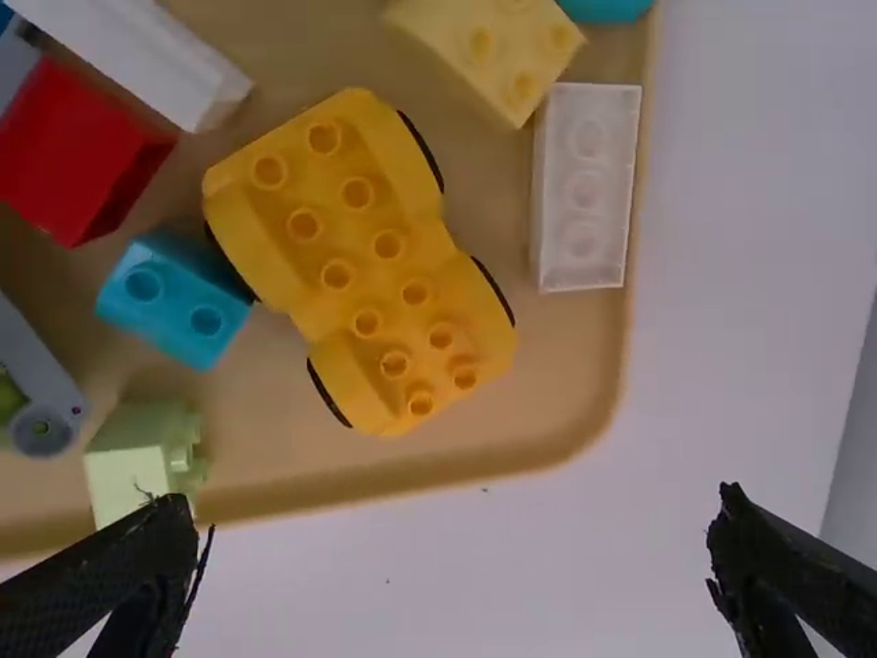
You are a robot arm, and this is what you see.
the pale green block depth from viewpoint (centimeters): 14.1
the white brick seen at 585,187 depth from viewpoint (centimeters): 17.3
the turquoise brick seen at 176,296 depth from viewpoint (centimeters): 13.3
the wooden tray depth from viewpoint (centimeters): 20.5
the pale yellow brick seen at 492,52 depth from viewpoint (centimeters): 14.4
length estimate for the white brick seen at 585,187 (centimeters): 6.5
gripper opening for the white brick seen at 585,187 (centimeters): 3.4
